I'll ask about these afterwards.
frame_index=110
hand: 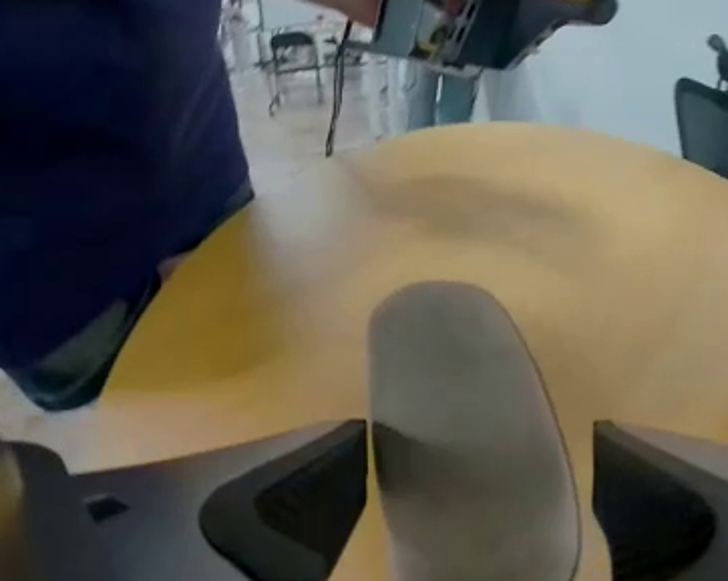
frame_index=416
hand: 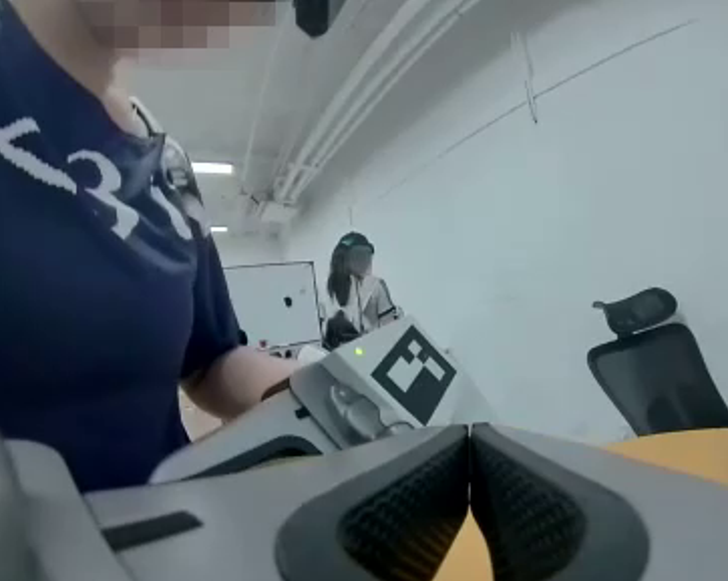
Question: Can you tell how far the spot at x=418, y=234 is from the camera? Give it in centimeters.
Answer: 237.4 centimetres

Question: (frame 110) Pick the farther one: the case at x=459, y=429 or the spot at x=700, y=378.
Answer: The spot at x=700, y=378

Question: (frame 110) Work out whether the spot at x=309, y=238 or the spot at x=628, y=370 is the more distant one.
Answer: The spot at x=309, y=238

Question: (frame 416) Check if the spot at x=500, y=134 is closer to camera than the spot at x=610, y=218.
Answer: No

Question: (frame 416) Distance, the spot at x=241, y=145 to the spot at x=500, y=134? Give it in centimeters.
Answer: 360.0 centimetres

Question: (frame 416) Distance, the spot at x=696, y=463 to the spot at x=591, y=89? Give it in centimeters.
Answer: 157.0 centimetres

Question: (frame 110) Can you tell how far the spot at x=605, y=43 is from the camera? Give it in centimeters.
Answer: 86.6 centimetres

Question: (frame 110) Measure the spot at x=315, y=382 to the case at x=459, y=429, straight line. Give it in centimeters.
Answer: 12.0 centimetres

